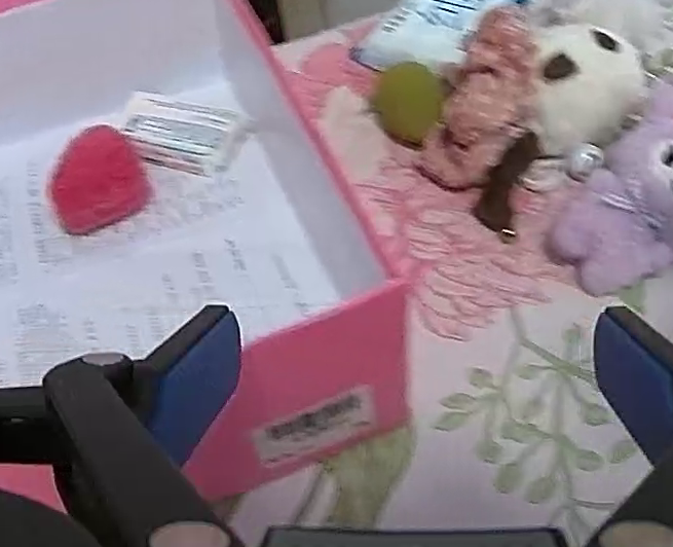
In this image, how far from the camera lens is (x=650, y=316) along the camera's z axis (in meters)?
0.36

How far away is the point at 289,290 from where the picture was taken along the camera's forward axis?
390 millimetres

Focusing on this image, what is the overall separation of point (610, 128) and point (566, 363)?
14.8 centimetres

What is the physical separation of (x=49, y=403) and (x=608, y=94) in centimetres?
37.3

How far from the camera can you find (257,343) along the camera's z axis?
0.25 m

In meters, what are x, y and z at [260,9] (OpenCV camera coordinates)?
(-0.102, -0.338, 0.949)

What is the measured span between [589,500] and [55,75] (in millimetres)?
385

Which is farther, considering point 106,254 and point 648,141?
point 106,254

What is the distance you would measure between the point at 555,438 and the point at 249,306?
0.16 m

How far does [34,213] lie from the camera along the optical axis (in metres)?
0.44

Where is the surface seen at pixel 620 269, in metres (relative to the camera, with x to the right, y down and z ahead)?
(0.139, 0.001, 0.360)

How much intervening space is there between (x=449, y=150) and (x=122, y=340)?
7.93 inches

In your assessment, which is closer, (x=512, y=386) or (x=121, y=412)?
(x=121, y=412)

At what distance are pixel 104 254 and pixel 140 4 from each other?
0.15 metres

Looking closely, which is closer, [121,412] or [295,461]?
[121,412]

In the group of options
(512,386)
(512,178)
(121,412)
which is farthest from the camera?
(512,178)

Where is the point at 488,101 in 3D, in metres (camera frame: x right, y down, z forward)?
(0.080, -0.090, 0.392)

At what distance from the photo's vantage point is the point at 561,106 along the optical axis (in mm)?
400

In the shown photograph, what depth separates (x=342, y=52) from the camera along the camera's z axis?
0.51 metres

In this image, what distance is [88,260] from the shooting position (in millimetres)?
412

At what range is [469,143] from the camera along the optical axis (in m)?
0.40

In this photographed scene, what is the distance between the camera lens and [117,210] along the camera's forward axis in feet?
1.36

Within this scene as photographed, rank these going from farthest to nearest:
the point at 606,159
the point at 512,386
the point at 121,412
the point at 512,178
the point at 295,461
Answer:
the point at 512,178 > the point at 606,159 > the point at 512,386 > the point at 295,461 > the point at 121,412
